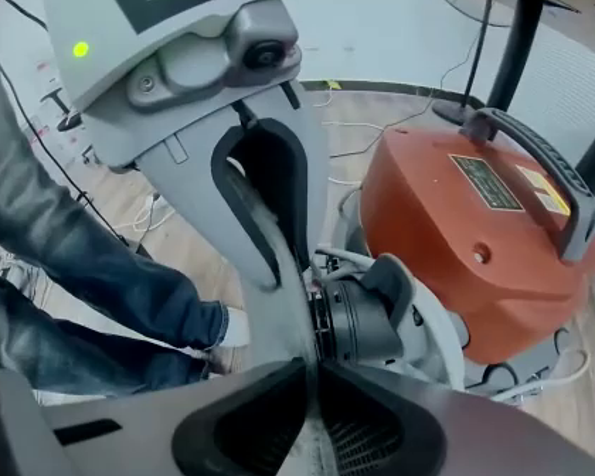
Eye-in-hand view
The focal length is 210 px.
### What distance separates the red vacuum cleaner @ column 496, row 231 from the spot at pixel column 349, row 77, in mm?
1813 millimetres

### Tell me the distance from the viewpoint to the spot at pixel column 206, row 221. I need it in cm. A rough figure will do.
10 centimetres

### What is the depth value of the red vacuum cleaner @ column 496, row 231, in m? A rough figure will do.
0.10 metres

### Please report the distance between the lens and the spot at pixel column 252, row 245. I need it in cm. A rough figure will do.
11 centimetres

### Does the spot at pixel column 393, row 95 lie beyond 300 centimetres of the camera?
No

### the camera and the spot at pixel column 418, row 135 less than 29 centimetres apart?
Yes

